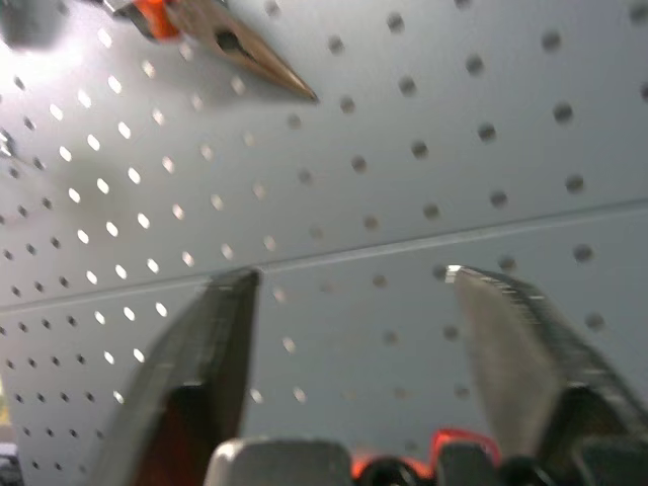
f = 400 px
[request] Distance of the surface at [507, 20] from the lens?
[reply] 15.5 cm.
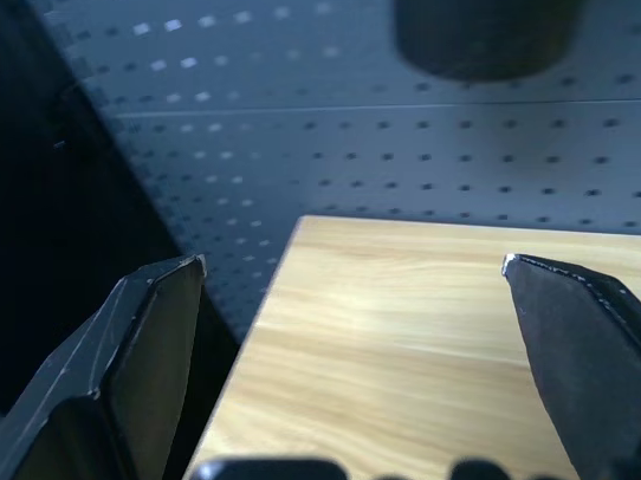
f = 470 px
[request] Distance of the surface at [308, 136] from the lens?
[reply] 31.5 cm.
